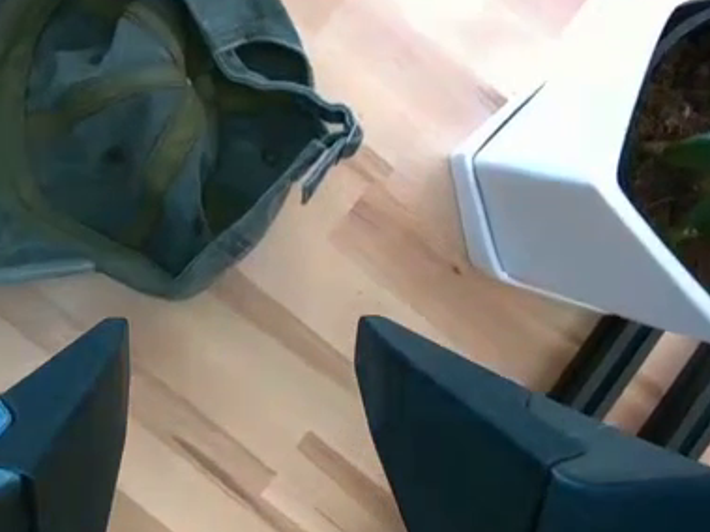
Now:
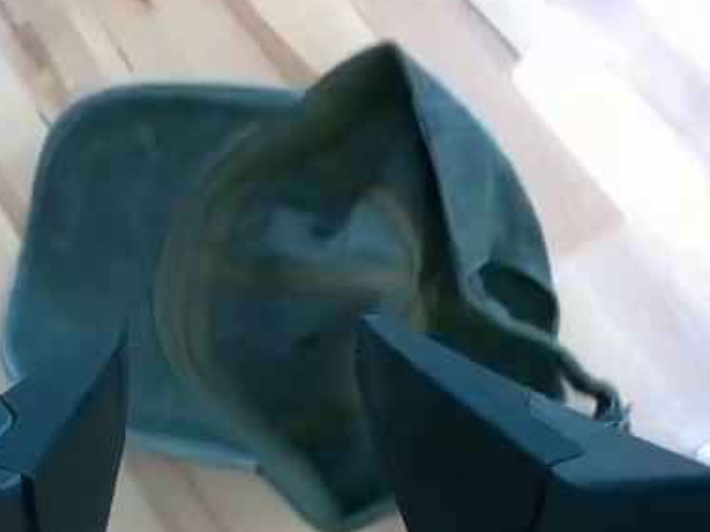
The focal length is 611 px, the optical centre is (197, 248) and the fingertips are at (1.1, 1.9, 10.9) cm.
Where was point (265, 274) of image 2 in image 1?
[61, 111]
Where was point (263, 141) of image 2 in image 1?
out of view
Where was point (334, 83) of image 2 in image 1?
out of view
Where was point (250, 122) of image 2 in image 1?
out of view
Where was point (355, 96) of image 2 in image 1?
out of view
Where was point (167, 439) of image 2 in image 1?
[13, 269]
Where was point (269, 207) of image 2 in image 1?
[52, 54]
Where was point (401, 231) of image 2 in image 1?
[160, 34]
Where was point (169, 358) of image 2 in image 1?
[4, 209]
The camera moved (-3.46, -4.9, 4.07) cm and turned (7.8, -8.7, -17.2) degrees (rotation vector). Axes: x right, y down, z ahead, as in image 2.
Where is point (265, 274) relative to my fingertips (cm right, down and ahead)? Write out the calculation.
Same point in image 1: (61, 111)
Lens distortion: small
Without the rotation = (61, 111) rotated by (-7.8, 8.7, 17.2) degrees = (189, 178)
Parallax in y = 178 − 274 = -96 px
Pixels from centre = 178 − 248 = -70 px
Depth = (focal length × move down − pixels from centre × move ahead) / parallax = (611 × (-4.9) − (-70) × 4.07) / (-96) = (-2993.9 − (-284.9)) / (-96) = -2709 / (-96) = 28.2 cm
Right of the camera = (x − centre x) × depth / focal length = (265 − 197) × 28.2 / 611 = 3.1 cm
Down from the camera = (y − centre y) × depth / focal length = (274 − 248) × 28.2 / 611 = 1.2 cm
Offset = (right, down, depth) − fingertips = (3.1, 1.2, 28.2) − (1.1, 1.9, 10.9) = (2.0, -0.7, 17.3) cm
Is that point where the fingertips would close? no
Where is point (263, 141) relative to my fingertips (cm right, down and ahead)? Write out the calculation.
Same point in image 1: out of view, so can't triangulate
Estimated depth ≈ 28.1 cm
Right of the camera = (x − centre x) × depth / focal length = (263 − 197) × 28.1 / 611 = 3.0 cm
Down from the camera = (y − centre y) × depth / focal length = (141 − 248) × 28.1 / 611 = -4.9 cm
Offset = (right, down, depth) − fingertips = (3.0, -4.9, 28.1) − (1.1, 1.9, 10.9) = (1.9, -6.8, 17.2) cm
Is that point where the fingertips would close? no
